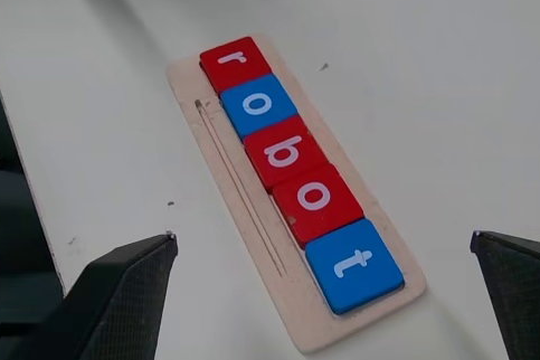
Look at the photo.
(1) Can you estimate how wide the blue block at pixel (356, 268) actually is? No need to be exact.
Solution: 0.03 m, roughly.
